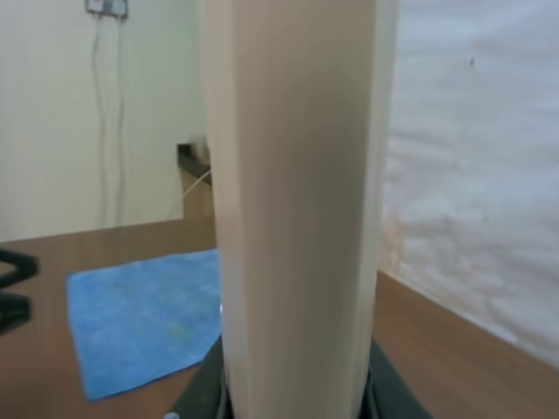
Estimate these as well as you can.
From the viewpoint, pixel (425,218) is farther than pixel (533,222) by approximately 5 inches.
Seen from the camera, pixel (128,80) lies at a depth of 64 inches.
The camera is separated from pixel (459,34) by 21 inches.
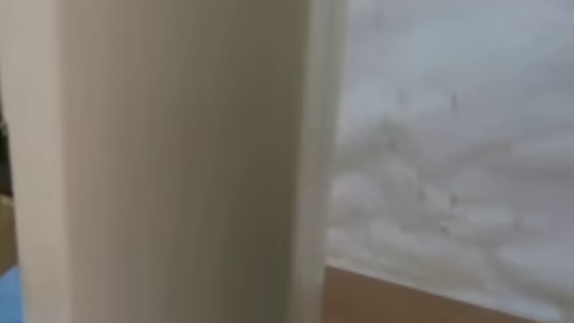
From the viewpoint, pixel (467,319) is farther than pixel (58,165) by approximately 19 inches.
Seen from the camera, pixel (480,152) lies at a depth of 21 inches.
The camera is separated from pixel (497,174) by 21 inches.
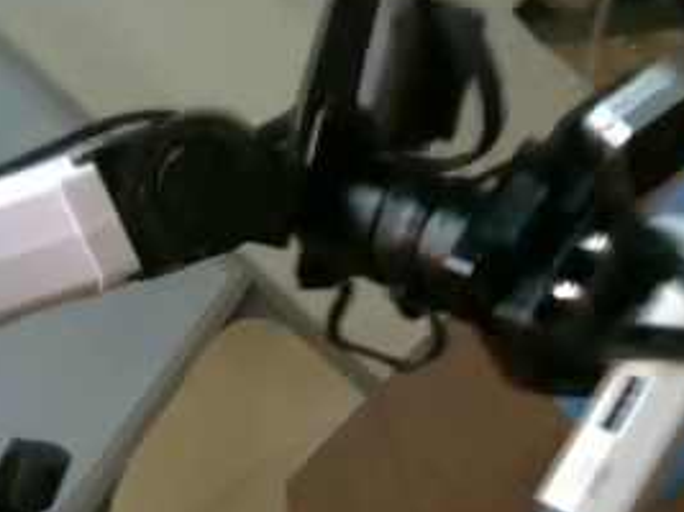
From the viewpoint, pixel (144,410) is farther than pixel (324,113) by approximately 40 inches.
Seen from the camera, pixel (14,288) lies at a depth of 14 inches.
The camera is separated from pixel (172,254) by 14 inches.
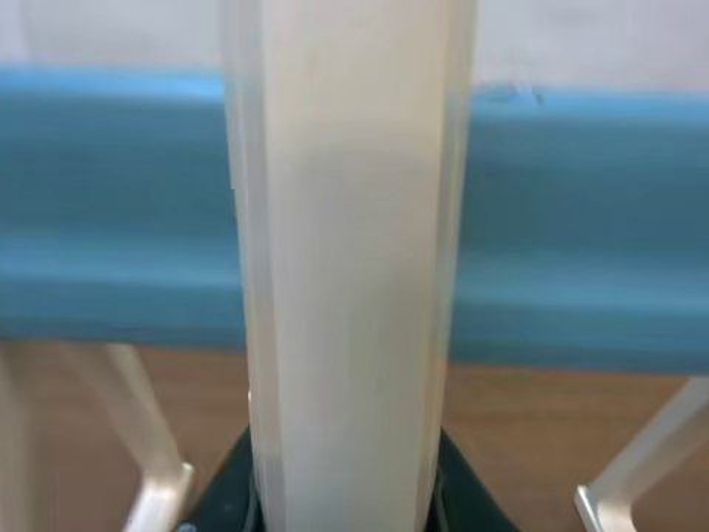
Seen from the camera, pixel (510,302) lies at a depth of 5 inches.
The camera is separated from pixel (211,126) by 4 inches.
